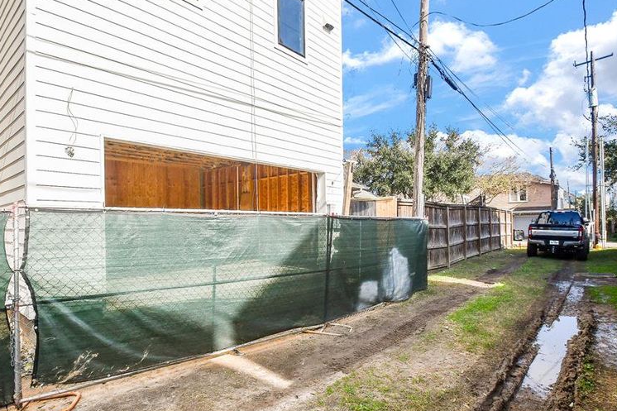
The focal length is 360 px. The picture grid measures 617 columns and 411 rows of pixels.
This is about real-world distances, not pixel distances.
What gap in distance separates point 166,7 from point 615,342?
801 cm

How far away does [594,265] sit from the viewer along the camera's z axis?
41.1 feet

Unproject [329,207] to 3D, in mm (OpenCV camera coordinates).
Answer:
(503, 66, 8497)

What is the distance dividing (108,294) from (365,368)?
2.75 m

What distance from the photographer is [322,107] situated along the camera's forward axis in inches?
334

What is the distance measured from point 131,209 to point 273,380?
2265 millimetres

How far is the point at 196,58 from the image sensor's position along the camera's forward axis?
20.0ft

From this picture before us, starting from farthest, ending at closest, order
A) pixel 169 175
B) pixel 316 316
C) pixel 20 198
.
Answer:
pixel 169 175 → pixel 316 316 → pixel 20 198

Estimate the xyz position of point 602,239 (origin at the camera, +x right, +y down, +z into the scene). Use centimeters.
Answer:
(1718, 199, 2058)

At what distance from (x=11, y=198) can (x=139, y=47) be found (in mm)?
2642

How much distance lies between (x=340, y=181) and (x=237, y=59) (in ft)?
11.9

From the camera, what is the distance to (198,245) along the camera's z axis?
165 inches

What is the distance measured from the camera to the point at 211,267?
14.0 ft

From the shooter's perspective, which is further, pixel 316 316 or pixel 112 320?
pixel 316 316

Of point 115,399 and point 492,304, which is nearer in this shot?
point 115,399

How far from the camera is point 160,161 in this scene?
35.1ft

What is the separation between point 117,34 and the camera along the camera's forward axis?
5.22 m

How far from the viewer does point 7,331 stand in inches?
122

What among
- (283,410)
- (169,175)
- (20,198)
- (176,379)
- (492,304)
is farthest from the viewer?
(169,175)

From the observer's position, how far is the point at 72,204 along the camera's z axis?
15.3ft

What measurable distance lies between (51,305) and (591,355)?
591cm

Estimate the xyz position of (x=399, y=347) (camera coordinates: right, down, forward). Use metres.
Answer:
(1.19, 1.86, 4.66)

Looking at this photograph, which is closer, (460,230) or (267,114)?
(267,114)
